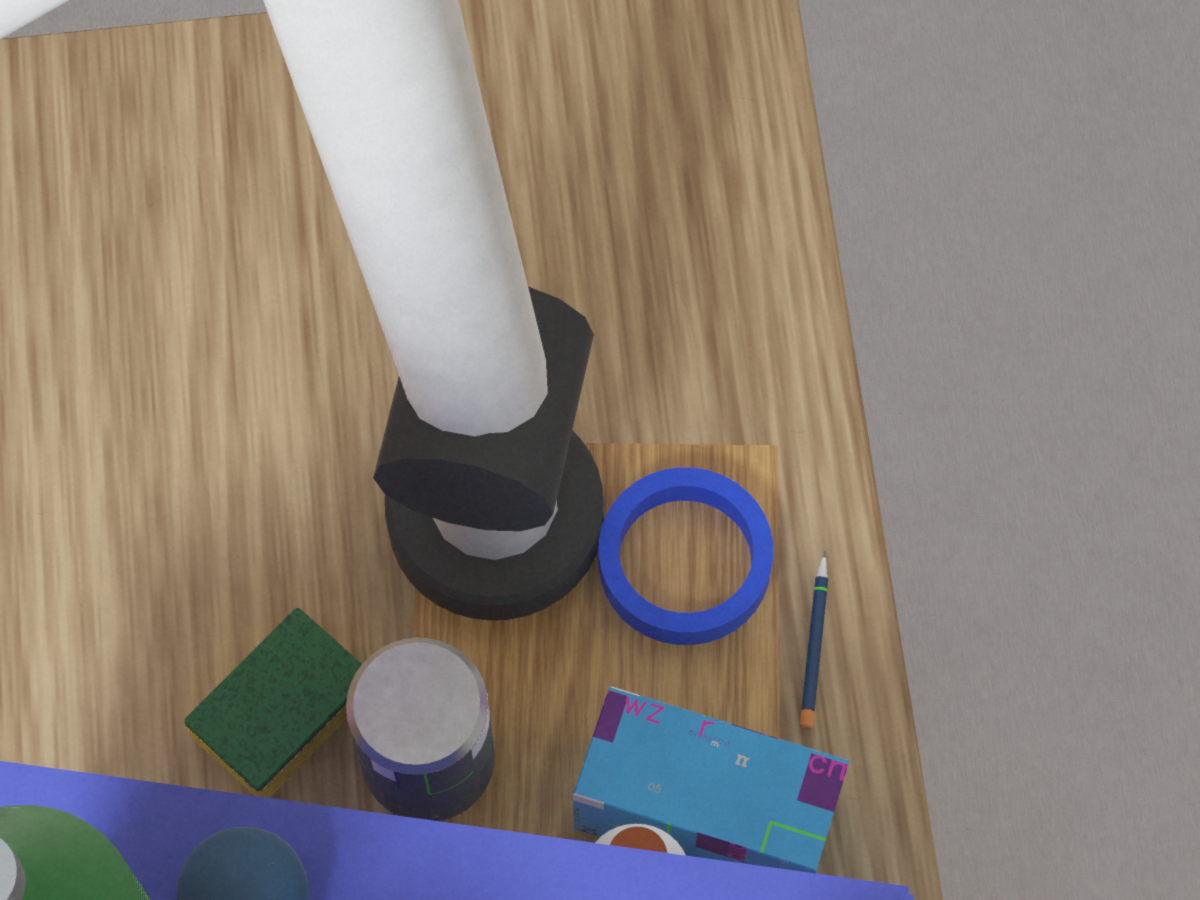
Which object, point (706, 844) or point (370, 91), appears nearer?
point (370, 91)

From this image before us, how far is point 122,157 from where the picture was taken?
1.74m

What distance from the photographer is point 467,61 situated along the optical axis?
116.2 cm

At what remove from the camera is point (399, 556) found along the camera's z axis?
161.3 centimetres

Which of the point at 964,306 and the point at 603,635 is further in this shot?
the point at 964,306

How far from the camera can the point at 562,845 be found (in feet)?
4.18

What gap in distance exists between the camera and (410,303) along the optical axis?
1.30 m

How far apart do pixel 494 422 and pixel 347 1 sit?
1.316 feet

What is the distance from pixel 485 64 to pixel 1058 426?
2.938 ft

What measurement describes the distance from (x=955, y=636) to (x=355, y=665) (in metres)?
0.94

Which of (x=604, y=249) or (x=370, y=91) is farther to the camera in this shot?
(x=604, y=249)

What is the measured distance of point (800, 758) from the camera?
1.52 meters

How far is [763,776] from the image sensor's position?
4.978ft

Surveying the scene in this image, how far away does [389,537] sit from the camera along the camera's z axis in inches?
64.60

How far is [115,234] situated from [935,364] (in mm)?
988

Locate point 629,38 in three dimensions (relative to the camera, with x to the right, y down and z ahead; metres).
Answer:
(0.018, -0.253, 1.768)

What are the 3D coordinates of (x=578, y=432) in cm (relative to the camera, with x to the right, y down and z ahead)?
(-1.3, -1.0, 167.2)
